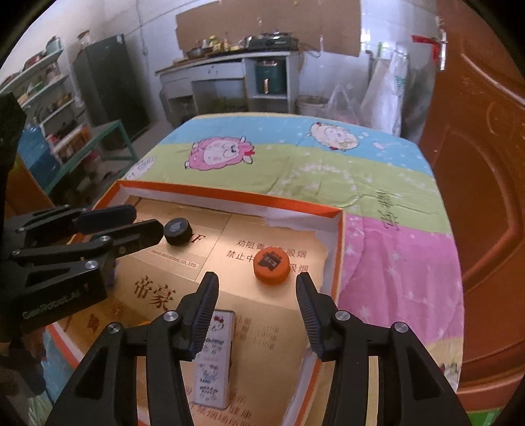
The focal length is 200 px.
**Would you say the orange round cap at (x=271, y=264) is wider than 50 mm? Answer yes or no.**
no

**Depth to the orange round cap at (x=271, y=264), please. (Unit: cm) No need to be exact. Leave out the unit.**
16

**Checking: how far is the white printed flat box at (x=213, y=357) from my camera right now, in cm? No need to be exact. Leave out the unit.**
12

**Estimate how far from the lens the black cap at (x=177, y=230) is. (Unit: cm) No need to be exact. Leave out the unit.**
19

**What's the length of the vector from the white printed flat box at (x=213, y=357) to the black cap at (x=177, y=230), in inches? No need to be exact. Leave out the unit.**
5

